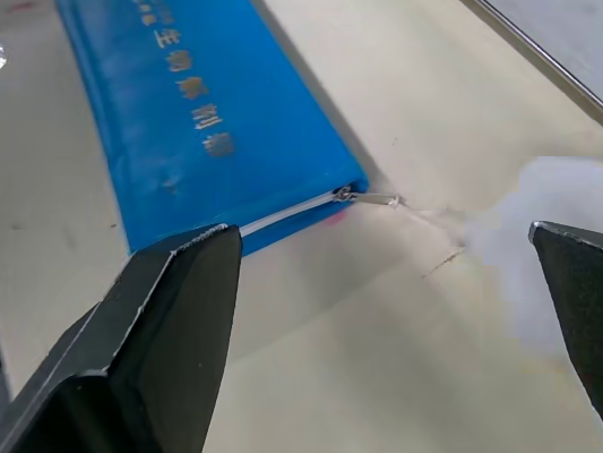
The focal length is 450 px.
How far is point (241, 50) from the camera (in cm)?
19.8
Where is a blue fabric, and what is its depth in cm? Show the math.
Position in the image: (264, 153)
Opposite edges: (95, 116), (287, 59)
Size in the image = √((287 − 95)² + (116 − 59)²) = 200 px
Actual size ≈ 8.2 cm
Distance = focal length × actual size ÷ size in the image = 450 × 8.2 ÷ 200 = 18.4 cm
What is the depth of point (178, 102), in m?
0.18
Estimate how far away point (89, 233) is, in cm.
17.1
